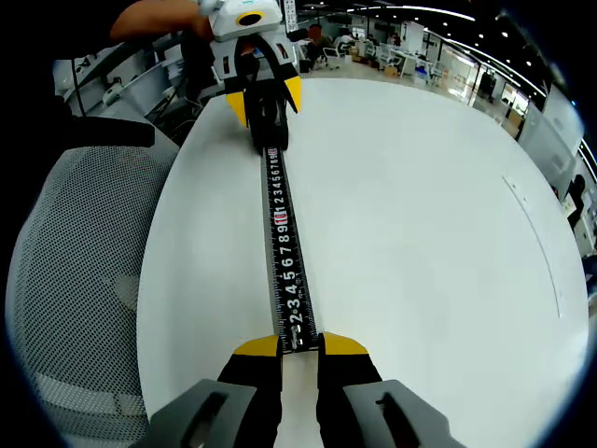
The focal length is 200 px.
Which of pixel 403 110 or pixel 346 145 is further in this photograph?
pixel 403 110

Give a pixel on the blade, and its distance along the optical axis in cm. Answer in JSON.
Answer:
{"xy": [283, 252], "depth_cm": 14.3}

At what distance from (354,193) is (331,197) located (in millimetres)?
24

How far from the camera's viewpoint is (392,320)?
4.93 inches

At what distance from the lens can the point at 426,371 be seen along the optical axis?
0.10 metres

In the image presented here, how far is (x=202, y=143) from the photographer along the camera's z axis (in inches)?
9.57

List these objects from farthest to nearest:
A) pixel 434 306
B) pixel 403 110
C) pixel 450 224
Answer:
pixel 403 110
pixel 450 224
pixel 434 306

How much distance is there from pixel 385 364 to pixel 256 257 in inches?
5.06

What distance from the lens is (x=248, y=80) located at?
0.19 metres

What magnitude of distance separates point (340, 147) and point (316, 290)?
0.17 m

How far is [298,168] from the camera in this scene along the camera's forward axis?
20.1 centimetres

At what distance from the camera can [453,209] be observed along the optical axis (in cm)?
17.3

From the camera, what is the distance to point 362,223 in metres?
0.17

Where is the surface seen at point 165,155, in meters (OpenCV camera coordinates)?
(-0.234, -0.140, 0.260)

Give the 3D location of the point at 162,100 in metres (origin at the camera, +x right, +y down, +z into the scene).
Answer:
(-0.771, -0.759, 0.691)

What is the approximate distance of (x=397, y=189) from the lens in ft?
0.61

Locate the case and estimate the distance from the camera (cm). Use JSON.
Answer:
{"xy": [266, 109], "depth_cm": 20.0}

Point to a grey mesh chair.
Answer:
(70, 279)

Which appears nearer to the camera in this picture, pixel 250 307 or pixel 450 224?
pixel 250 307

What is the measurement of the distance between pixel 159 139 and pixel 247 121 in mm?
183
